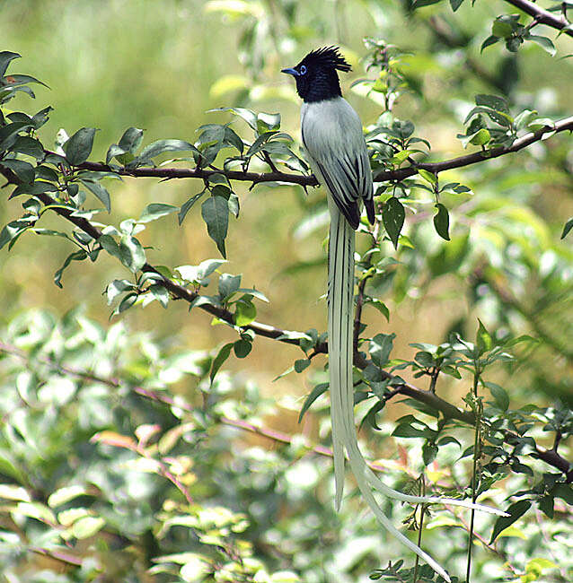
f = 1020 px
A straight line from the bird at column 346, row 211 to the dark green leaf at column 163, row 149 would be 5 inches long.
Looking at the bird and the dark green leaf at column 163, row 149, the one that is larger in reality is the bird.
